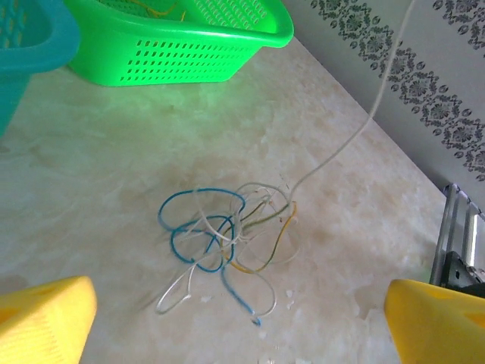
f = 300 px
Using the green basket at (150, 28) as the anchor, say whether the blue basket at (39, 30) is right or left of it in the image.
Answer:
Left.
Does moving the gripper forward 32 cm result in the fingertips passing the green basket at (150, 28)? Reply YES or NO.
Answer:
YES.
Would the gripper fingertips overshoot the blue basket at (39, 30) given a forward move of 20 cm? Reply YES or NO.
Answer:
YES.
